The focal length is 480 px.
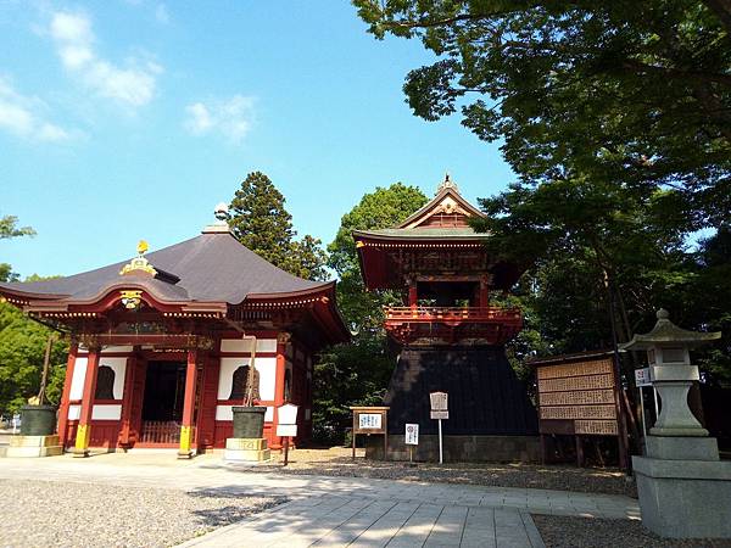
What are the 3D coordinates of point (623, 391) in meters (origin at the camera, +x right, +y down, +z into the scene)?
(6.63, 3.03, 12.35)

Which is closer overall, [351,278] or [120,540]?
[120,540]

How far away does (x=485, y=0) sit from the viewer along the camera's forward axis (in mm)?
5586

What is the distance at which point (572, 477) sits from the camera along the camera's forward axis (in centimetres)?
1164

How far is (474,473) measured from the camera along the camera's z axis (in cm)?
1233

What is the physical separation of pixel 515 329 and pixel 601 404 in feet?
15.2

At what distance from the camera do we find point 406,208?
31.5 metres

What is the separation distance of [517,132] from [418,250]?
31.2 ft

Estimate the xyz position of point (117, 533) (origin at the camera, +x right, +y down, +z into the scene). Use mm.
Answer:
(-2825, 2964, 5469)

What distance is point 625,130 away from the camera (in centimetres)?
780

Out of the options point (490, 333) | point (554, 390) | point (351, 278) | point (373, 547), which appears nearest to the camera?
point (373, 547)

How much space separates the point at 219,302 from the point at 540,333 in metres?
20.8

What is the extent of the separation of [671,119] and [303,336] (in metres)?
15.3

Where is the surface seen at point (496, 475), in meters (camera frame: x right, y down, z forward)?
(3.24, 4.98, 11.86)

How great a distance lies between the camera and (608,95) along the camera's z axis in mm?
7172

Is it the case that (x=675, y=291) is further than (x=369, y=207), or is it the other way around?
(x=369, y=207)

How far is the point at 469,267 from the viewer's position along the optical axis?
62.1 feet

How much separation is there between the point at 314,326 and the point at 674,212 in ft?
46.0

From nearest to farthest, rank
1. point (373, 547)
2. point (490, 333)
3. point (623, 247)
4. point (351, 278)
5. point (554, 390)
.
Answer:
point (373, 547) < point (623, 247) < point (554, 390) < point (490, 333) < point (351, 278)

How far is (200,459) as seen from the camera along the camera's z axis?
552 inches

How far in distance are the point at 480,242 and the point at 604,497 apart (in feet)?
33.2

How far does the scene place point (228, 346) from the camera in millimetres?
16875

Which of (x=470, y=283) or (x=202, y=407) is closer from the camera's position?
(x=202, y=407)
